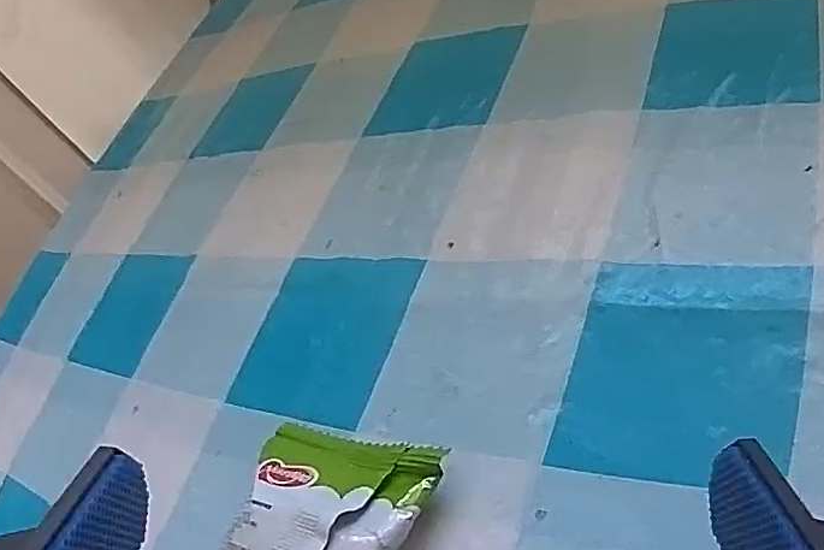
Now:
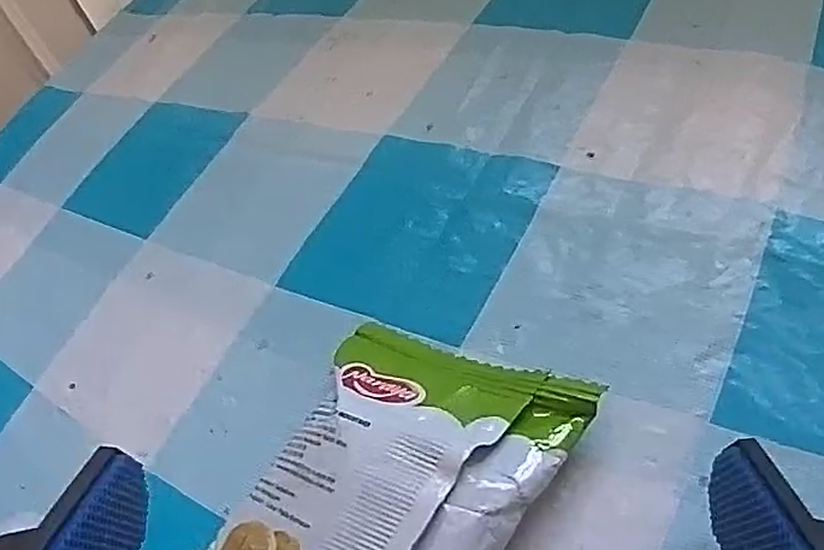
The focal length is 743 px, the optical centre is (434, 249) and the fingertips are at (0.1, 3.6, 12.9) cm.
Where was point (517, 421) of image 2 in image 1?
[381, 487]
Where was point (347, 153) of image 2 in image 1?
[269, 279]
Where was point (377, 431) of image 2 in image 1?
[278, 511]
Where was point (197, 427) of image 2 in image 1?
[176, 528]
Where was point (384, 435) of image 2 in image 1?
[283, 512]
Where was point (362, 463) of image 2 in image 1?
[268, 536]
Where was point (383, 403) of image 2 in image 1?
[286, 488]
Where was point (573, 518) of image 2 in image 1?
out of view
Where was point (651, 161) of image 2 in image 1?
[499, 241]
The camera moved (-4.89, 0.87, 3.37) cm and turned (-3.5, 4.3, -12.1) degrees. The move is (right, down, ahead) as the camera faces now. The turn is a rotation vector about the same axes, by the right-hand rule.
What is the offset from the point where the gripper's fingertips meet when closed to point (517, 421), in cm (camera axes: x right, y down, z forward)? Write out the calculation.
Same point in image 1: (381, 487)
Lens distortion: small
With the camera's turn undone = (381, 487) rotated by (3.5, -4.3, 12.1) degrees = (282, 418)
Shift in x = 282 - 517 = -235 px
Pixels from centre = 282 - 434 = -152 px
Depth = (focal length × move right - pixels from centre × move ahead) / shift = (743 × (-4.89) - (-152) × 3.37) / (-235) = (-3633.27 - (-512.24)) / (-235) = -3121.03 / (-235) = 13.3 cm
Right of the camera = (x - centre x) × depth / focal length = (517 - 434) × 13.3 / 743 = 1.5 cm
Down from the camera = (y - centre y) × depth / focal length = (421 - 249) × 13.3 / 743 = 3.1 cm
Offset = (right, down, depth) - fingertips = (1.5, 3.1, 13.3) - (0.1, 3.6, 12.9) = (1.4, -0.5, 0.4) cm
Would closing now pinch that exact spot? yes
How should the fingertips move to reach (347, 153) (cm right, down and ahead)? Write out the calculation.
Same point in image 1: (269, 279)
Lens distortion: small
With the camera's turn undone = (269, 279) rotated by (3.5, -4.3, 12.1) degrees = (212, 192)
Shift in x = 212 - 347 = -135 px
Pixels from centre = 212 - 434 = -222 px
Depth = (focal length × move right - pixels from centre × move ahead) / shift = (743 × (-4.89) - (-222) × 3.37) / (-135) = (-3633.27 - (-748.14)) / (-135) = -2885.13 / (-135) = 21.4 cm
Right of the camera = (x - centre x) × depth / focal length = (347 - 434) × 21.4 / 743 = -2.5 cm
Down from the camera = (y - centre y) × depth / focal length = (153 - 249) × 21.4 / 743 = -2.8 cm
Offset = (right, down, depth) - fingertips = (-2.5, -2.8, 21.4) - (0.1, 3.6, 12.9) = (-2.6, -6.4, 8.5) cm
Would closing now pinch that exact spot? no
